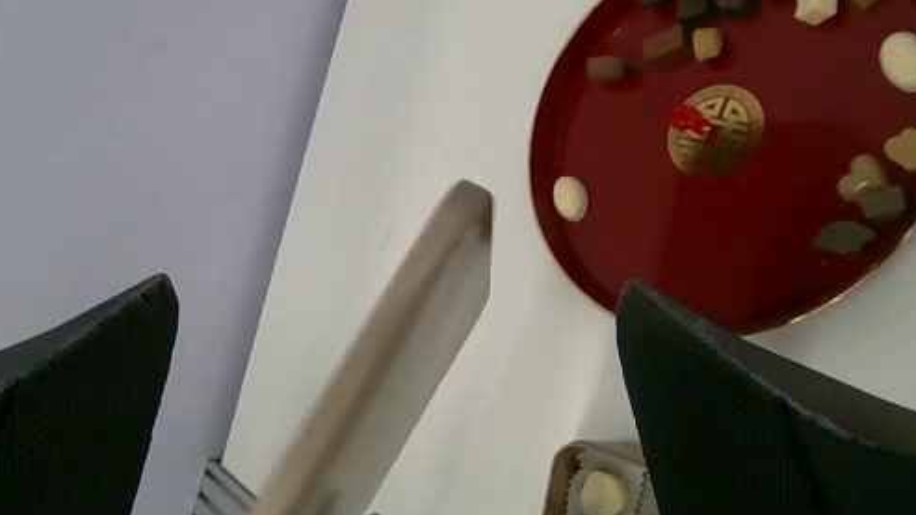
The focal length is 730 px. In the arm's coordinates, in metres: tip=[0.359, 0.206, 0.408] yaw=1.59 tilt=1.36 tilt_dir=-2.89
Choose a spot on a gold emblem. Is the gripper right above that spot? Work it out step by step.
Gold emblem: at (712, 155)
Going straight down, the gripper lands at: (913, 428)
Gap right in the image: about -0.080 m
Gap up in the image: about 0.192 m
Image right, in the arm's axes = (cos(yaw), sin(yaw)) = (cos(1.59), sin(1.59)) = (-0.019, 1.000)
Image up, in the arm's axes = (-sin(yaw), cos(yaw)) = (-1.000, -0.019)
Move = gap right * image right + gap up * image up = -0.080 * (-0.019, 1.000) + 0.192 * (-1.000, -0.019) = (-0.190, -0.084) m
Target = tip + move = (0.359, 0.206) + (-0.190, -0.084) = (0.169, 0.122) m
Length of the move = sqrt((-0.190)^2 + (-0.084)^2) = 0.208 m
Lined up (within 0.02 m)? 0.208 >= 0.02, so no
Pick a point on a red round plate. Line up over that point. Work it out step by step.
Red round plate: at (725, 244)
Going straight down, the gripper lands at: (913, 428)
Gap right in the image: about -0.083 m
Gap up in the image: about 0.126 m
Image right, in the arm's axes = (cos(yaw), sin(yaw)) = (cos(1.59), sin(1.59)) = (-0.019, 1.000)
Image up, in the arm's axes = (-sin(yaw), cos(yaw)) = (-1.000, -0.019)
Move = gap right * image right + gap up * image up = -0.083 * (-0.019, 1.000) + 0.126 * (-1.000, -0.019) = (-0.124, -0.085) m
Target = tip + move = (0.359, 0.206) + (-0.124, -0.085) = (0.235, 0.121) m
Length of the move = sqrt((-0.124)^2 + (-0.085)^2) = 0.150 m
Already lined up (within 0.02 m)? 0.150 >= 0.02, so no
